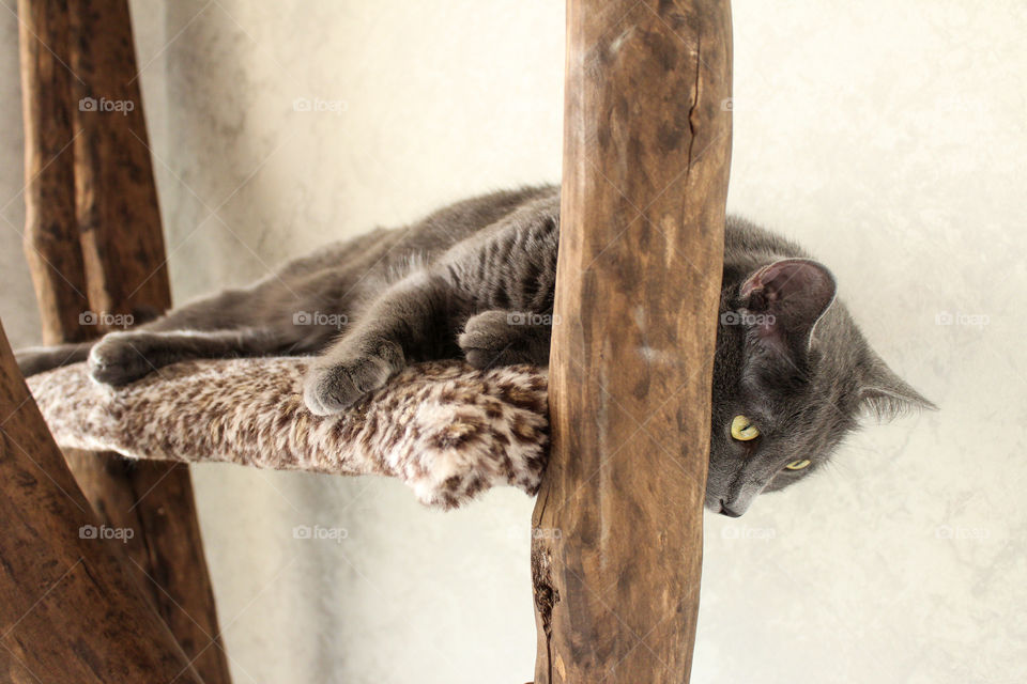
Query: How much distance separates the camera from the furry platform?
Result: 53.3cm
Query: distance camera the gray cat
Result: 53.6cm
